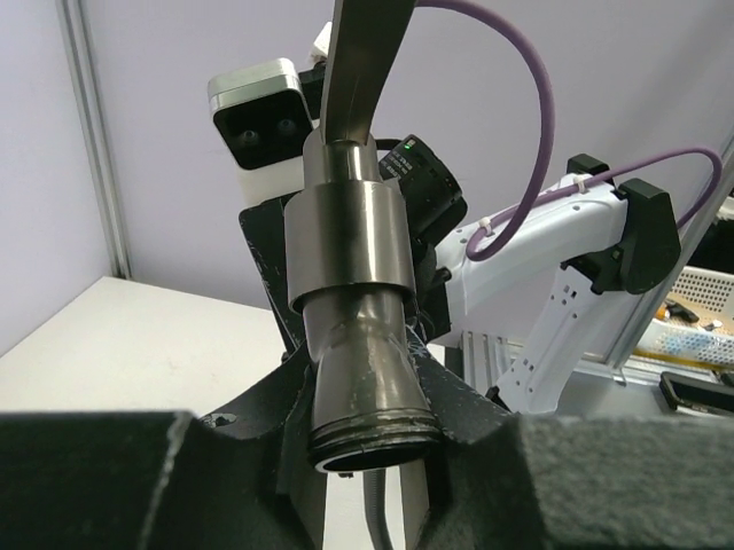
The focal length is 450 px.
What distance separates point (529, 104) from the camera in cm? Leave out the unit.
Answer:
67.0
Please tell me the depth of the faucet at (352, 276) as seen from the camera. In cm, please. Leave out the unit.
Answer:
9.2
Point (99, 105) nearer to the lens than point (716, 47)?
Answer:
no
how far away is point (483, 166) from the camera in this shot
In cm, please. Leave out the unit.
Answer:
72.9
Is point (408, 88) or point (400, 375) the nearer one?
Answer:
point (400, 375)
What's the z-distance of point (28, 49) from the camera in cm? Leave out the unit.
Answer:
64.0
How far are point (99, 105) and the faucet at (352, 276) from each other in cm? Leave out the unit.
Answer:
87.5
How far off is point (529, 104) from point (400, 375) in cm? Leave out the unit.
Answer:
69.2
